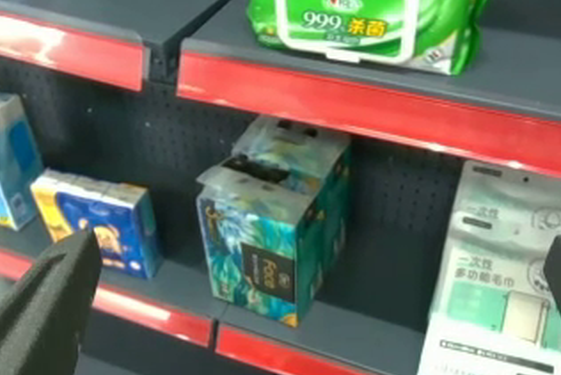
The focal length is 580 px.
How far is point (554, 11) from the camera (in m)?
0.55
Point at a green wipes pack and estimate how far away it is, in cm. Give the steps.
Pixel: (380, 6)
Edges: (249, 12), (480, 12)
Size in pixels = 480 − 249 = 231 px
Physical size ≈ 18.1 cm
Depth = focal length × physical size / size in pixels = 580 × 18.1 / 231 = 45.4 cm
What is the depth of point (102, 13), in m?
0.53
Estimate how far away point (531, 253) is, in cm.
70.8
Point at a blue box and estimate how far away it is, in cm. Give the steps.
Pixel: (84, 205)
Edges: (41, 212), (155, 235)
Size in pixels = √((155 − 41)² + (235 − 212)²) = 116 px
Physical size ≈ 15.1 cm
Depth = focal length × physical size / size in pixels = 580 × 15.1 / 116 = 75.5 cm
